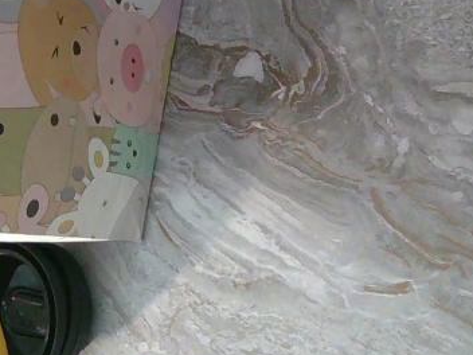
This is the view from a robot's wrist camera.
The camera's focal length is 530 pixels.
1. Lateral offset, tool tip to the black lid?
left: 5.6 inches
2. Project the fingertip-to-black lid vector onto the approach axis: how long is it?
~7.3 inches
